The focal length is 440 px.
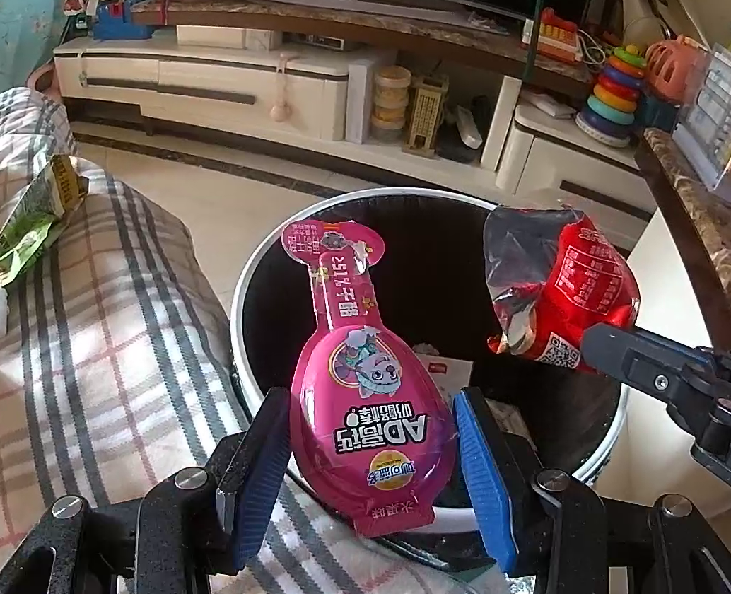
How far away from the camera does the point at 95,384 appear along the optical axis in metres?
0.182

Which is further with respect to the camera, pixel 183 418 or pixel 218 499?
pixel 183 418

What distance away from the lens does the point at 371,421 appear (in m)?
0.107

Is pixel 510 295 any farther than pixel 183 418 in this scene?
No

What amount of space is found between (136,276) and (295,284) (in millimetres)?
94

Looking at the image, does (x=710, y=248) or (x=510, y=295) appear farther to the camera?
(x=710, y=248)

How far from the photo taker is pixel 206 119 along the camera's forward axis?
1124 millimetres

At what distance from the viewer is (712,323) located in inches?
14.68

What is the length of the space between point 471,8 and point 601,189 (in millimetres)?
573

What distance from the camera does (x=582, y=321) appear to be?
0.151 meters

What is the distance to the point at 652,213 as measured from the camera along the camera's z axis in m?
0.896

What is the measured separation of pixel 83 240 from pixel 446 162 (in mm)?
960

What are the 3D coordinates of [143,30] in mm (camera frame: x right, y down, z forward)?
(-699, -828, 1046)

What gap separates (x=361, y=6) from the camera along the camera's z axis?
2.946 ft

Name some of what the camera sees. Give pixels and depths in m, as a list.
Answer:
- TV stand [279, 78]: 0.979 m
- red bag [560, 288]: 0.150 m
- pink bottle-shaped snack packet [367, 388]: 0.112 m
- green wrapper [32, 225]: 0.224 m

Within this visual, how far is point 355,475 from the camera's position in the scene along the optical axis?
9.9 cm

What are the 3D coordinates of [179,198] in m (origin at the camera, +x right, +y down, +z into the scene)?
(-0.490, -0.258, 1.060)

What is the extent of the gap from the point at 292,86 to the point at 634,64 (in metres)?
0.814
